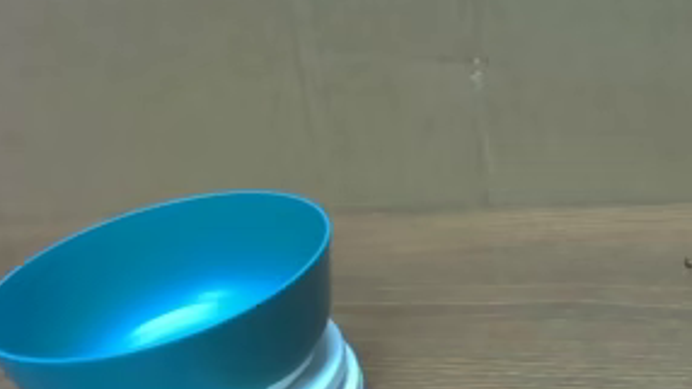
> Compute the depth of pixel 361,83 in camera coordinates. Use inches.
25.6
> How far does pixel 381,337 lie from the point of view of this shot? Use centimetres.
48.9
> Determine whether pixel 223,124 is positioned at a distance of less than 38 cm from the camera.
Nope.
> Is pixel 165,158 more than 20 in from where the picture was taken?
Yep.
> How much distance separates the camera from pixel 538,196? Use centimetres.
62.6
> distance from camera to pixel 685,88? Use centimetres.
54.8
